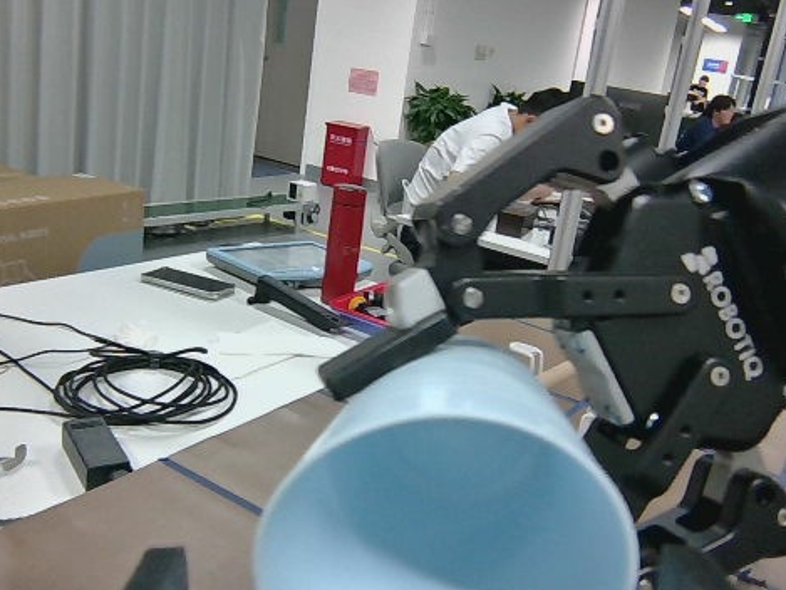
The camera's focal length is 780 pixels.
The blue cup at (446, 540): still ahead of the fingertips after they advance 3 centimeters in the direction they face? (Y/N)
Y
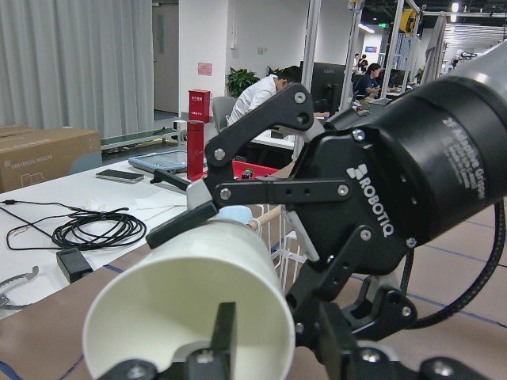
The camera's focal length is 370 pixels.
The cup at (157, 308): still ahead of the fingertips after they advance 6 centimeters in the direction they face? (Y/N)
N
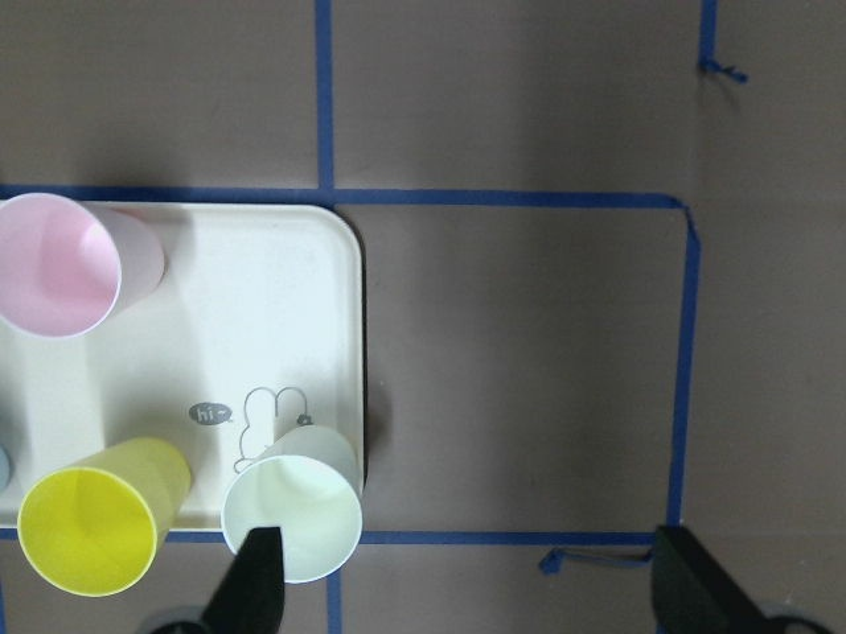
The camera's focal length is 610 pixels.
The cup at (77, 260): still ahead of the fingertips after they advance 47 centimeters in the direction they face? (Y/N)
N
